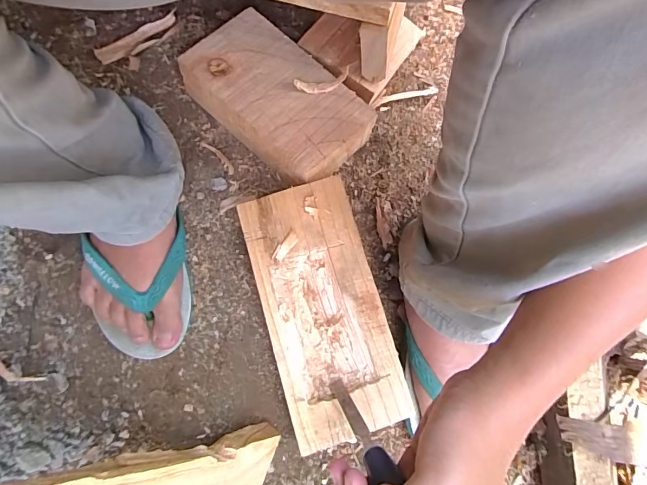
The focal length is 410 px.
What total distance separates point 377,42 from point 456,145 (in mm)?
276

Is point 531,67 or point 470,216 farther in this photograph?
point 470,216

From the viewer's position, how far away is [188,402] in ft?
1.41

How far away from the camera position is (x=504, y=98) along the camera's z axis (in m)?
0.16

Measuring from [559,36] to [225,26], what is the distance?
0.45 metres

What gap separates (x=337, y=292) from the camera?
42.4 cm

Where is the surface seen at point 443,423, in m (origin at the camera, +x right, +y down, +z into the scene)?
(0.066, 0.100, 0.225)

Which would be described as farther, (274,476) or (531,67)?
(274,476)

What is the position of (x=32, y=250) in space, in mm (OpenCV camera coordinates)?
(-318, 9, 446)

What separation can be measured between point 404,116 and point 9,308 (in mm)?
512

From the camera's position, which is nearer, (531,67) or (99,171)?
(531,67)

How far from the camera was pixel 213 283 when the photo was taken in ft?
1.53

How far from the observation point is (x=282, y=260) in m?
0.42

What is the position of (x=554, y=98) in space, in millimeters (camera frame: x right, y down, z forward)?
(80, -50, 142)

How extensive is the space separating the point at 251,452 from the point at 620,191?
1.176ft

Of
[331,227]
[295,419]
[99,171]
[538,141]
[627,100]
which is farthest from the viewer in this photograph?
[331,227]

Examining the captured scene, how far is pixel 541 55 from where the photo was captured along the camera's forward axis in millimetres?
135

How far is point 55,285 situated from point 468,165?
44.2 centimetres

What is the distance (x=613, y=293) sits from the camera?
219 mm

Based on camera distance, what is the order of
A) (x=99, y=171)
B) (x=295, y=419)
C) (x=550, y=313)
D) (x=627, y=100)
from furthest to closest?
(x=295, y=419)
(x=99, y=171)
(x=550, y=313)
(x=627, y=100)

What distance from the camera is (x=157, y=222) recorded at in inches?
14.96
